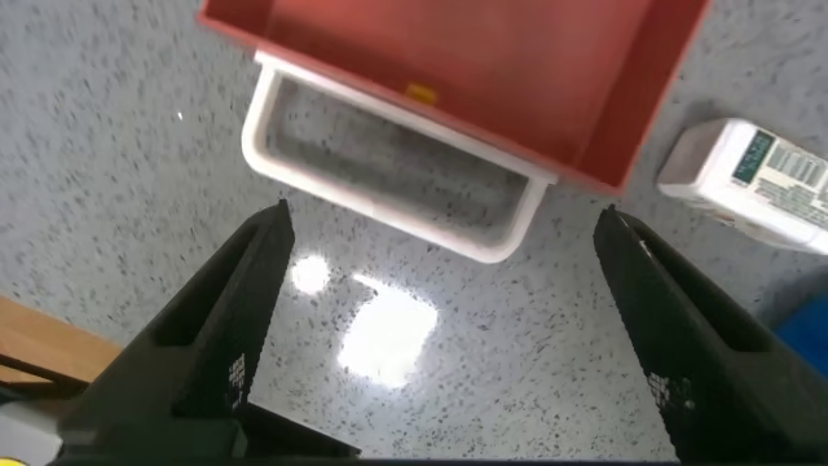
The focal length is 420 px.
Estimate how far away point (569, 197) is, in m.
0.248
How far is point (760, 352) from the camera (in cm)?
7.3
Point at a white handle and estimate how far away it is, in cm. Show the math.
Location: (274, 167)
Endpoints: (248, 108), (530, 220)
Span in the image = sqrt((530 - 248)^2 + (220 - 108)^2) = 303 px
True span: about 14.8 cm
Depth = focal length * true span / span in the image = 420 * 14.8 / 303 = 20.5 cm
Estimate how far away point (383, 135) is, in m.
0.242
